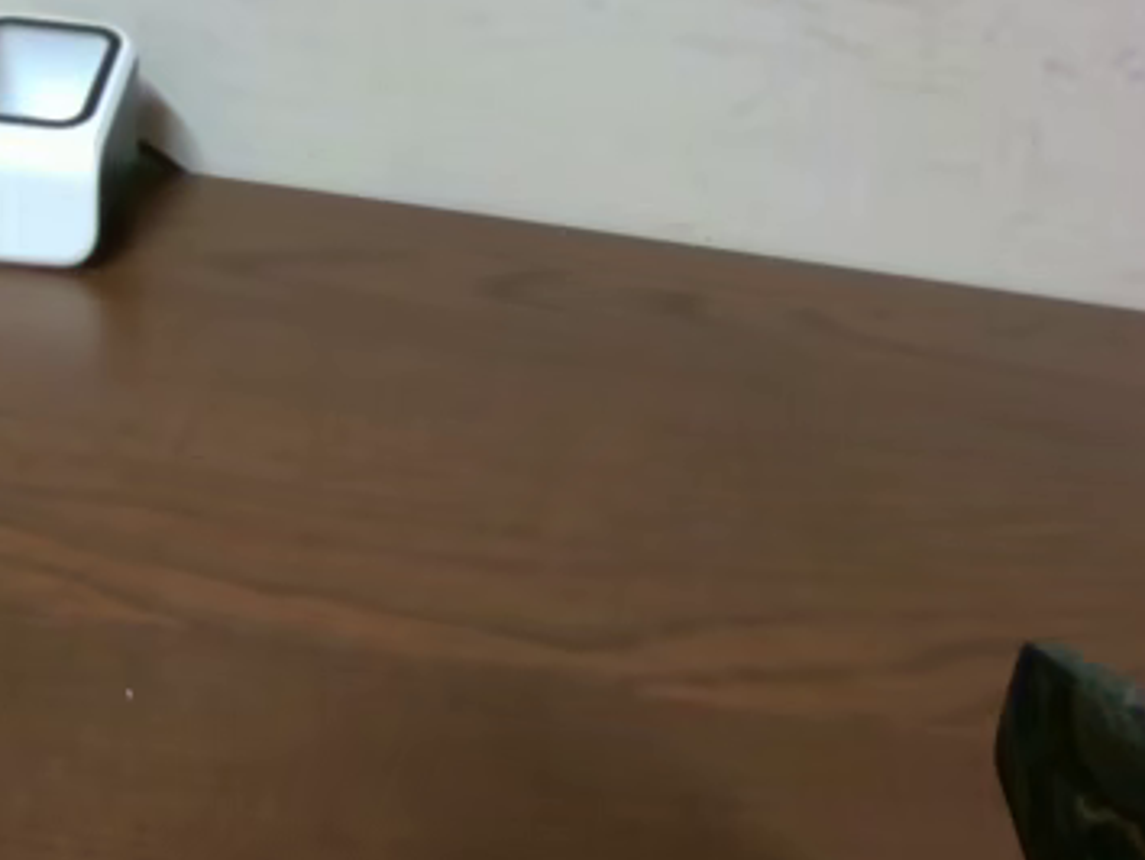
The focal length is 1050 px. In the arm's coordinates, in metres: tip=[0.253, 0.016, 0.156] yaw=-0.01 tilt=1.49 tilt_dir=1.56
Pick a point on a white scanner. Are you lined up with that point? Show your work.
White scanner: pixel (21, 140)
Spot straight below the gripper: below the image
Gap right in the image ≈ -0.191 m
Gap up in the image ≈ 0.389 m
Image right, in the arm's axes = (cos(yaw), sin(yaw)) = (cos(-0.01), sin(-0.01)) = (1.000, -0.010)
Image up, in the arm's axes = (-sin(yaw), cos(yaw)) = (0.010, 1.000)
Move = gap right · image right + gap up · image up = -0.191 · (1.000, -0.010) + 0.389 · (0.010, 1.000) = (-0.187, 0.391) m
New position = tip + move = (0.253, 0.016) + (-0.187, 0.391) = (0.066, 0.407) m
Distance to move = √((-0.187)² + 0.391²) = 0.433 m
Lined up (within 0.02 m)? 0.433 ≥ 0.02, so no
